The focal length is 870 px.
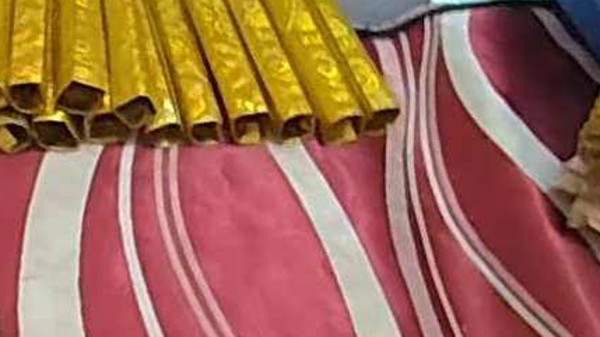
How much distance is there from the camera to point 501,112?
1.552 ft

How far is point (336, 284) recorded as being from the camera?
38.6cm

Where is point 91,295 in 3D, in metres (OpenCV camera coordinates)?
(-0.089, 0.054, 0.371)

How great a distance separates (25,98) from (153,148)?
0.213ft

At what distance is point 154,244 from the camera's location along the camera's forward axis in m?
0.39

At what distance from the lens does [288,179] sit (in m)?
0.43

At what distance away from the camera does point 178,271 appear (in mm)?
383

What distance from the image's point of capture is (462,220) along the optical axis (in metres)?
0.43

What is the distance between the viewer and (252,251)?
1.309 feet

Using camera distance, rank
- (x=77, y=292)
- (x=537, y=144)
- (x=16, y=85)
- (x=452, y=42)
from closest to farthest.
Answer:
(x=77, y=292) < (x=16, y=85) < (x=537, y=144) < (x=452, y=42)

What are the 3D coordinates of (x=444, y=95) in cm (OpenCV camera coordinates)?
(8.1, -4.1, 49.6)

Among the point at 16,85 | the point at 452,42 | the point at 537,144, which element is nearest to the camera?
the point at 16,85

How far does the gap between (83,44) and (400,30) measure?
201 mm

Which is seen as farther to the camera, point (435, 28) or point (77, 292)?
point (435, 28)

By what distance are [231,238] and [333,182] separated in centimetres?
6.5

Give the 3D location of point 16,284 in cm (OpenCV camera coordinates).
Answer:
(-12.2, 5.0, 37.2)

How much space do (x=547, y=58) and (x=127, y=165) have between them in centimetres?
24.7

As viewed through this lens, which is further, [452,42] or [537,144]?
[452,42]

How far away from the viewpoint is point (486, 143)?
0.46 m

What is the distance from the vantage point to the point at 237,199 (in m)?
0.42

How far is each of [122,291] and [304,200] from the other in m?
0.10

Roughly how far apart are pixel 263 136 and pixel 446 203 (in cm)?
9.9
